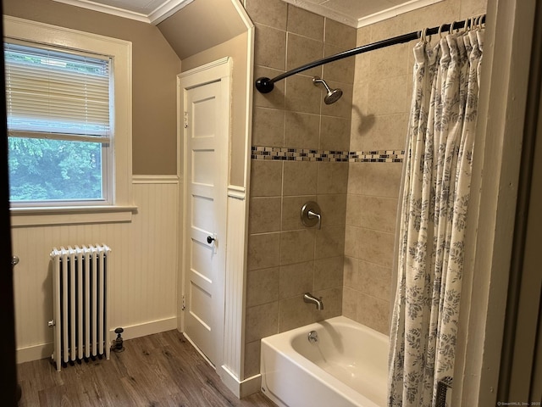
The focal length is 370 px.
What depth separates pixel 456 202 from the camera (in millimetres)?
1396

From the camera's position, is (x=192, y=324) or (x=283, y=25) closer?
(x=283, y=25)

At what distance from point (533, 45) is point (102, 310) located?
2.80m

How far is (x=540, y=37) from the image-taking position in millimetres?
494

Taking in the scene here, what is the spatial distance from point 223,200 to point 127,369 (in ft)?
4.38

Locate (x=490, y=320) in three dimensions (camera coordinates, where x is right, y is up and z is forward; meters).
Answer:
(0.33, -0.17, 0.55)

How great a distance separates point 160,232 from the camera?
3.01 metres

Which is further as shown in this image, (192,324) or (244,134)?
(192,324)

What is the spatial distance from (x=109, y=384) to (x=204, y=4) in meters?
2.44

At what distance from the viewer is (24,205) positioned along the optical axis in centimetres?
250

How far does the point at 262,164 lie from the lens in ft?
7.36

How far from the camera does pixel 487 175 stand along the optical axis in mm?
553

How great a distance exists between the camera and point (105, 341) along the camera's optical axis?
2.67m

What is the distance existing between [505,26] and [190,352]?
111 inches

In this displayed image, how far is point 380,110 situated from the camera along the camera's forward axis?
2.47 metres

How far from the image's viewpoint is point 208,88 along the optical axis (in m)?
2.55

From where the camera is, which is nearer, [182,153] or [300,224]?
[300,224]

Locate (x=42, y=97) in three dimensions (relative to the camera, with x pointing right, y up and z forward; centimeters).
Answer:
(-151, 70, 246)

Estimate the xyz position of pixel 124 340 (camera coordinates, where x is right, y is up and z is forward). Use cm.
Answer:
(-114, -107, 291)

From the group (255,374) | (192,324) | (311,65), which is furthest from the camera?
(192,324)

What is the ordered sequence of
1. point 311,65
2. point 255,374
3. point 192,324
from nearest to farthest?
1. point 311,65
2. point 255,374
3. point 192,324

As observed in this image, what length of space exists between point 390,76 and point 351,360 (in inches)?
75.8

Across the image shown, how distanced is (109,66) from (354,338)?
260 cm
